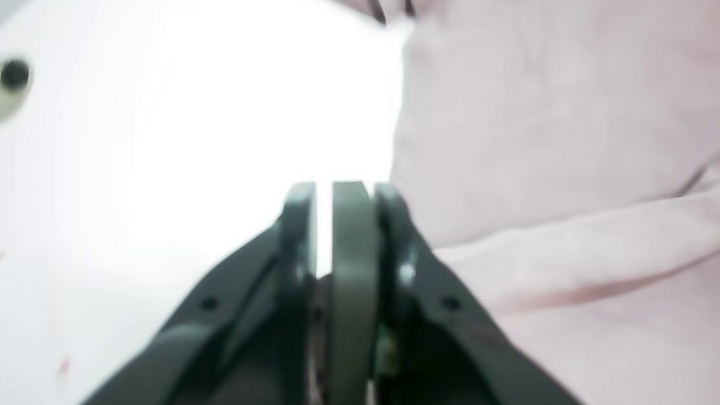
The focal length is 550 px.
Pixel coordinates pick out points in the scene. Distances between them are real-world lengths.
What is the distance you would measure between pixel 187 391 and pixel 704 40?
0.900ft

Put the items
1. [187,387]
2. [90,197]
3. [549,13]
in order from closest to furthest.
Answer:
[187,387] < [549,13] < [90,197]

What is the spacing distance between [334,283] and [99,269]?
31.3 cm

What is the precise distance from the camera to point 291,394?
98mm

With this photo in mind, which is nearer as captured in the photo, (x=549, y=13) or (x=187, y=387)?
(x=187, y=387)

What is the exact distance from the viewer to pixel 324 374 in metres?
0.098

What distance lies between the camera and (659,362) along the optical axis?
0.734 ft

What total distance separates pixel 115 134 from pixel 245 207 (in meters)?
0.137

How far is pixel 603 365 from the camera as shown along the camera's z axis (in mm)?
230

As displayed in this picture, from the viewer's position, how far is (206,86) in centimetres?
36.9

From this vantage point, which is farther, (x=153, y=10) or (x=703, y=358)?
(x=153, y=10)

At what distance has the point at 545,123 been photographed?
272 millimetres

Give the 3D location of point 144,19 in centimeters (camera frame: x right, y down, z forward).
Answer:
(-16.3, -13.7, 42.0)

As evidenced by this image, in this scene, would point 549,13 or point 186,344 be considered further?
point 549,13

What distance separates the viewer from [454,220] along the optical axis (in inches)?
10.68

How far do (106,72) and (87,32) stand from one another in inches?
2.11

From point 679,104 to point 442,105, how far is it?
0.107 m

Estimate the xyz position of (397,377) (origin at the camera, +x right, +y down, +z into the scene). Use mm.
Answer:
(7, 31, 96)

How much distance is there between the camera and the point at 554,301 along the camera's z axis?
245mm

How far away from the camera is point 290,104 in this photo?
1.099 feet

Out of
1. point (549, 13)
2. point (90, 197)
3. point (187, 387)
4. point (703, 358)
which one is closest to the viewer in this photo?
point (187, 387)

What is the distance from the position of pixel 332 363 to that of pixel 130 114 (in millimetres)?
348

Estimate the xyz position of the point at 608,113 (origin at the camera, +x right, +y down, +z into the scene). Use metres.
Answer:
(0.114, -0.040, 0.262)
